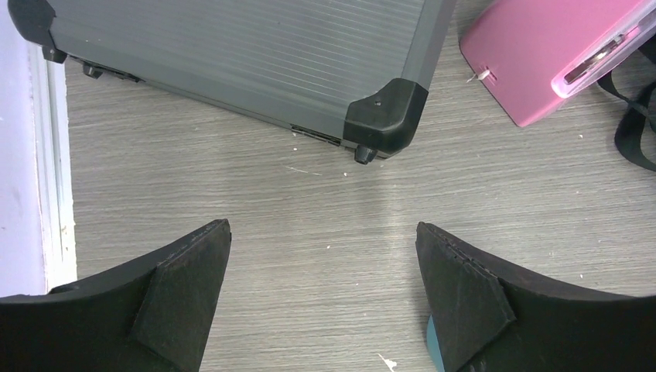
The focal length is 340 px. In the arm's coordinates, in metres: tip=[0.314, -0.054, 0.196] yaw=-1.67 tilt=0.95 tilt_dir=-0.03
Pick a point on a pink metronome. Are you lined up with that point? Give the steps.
Pink metronome: pixel (541, 46)
Spot straight below the gripper: (339, 219)
Error right in the picture ~ 0.150 m
Error up in the picture ~ 0.126 m
Picture right, in the arm's axes = (cos(yaw), sin(yaw)) = (cos(-1.67), sin(-1.67)) = (-0.099, -0.995)
Picture up, in the arm's axes = (-sin(yaw), cos(yaw)) = (0.995, -0.099)
Move = error right * picture right + error up * picture up = 0.150 * (-0.099, -0.995) + 0.126 * (0.995, -0.099) = (0.111, -0.162) m
New position = tip + move = (0.314, -0.054) + (0.111, -0.162) = (0.425, -0.216) m
Distance to move = sqrt(0.111**2 + (-0.162)**2) = 0.196 m
Lined up (within 0.02 m)? 0.196 >= 0.02, so no
